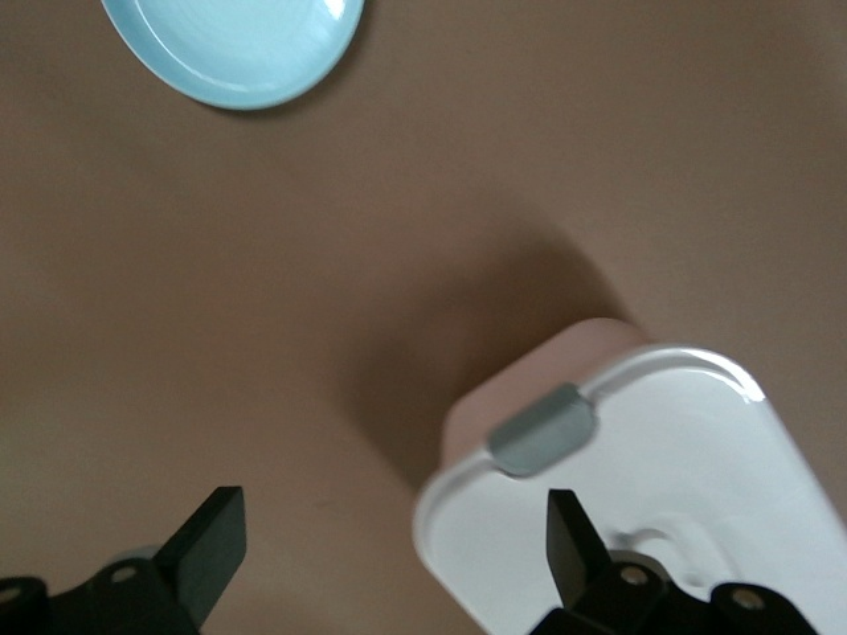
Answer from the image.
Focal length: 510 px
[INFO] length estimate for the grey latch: 69 millimeters.
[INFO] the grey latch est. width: 36 millimeters.
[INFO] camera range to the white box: 321 millimeters.
